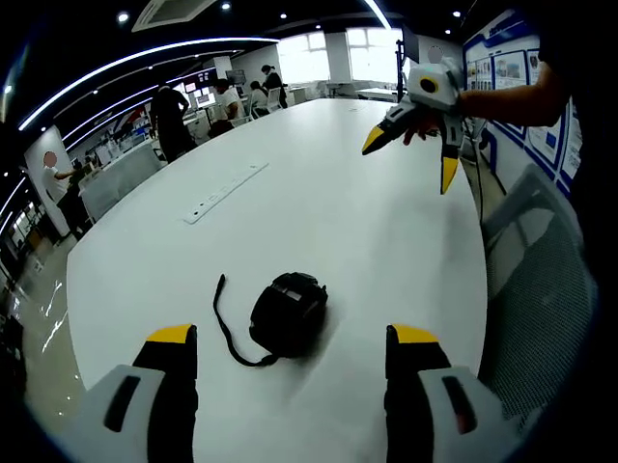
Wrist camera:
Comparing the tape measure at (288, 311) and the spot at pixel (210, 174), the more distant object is the spot at pixel (210, 174).
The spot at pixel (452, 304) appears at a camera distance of 21.6 cm.
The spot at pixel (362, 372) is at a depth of 18.5 cm.
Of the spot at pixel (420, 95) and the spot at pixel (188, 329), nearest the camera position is the spot at pixel (188, 329).
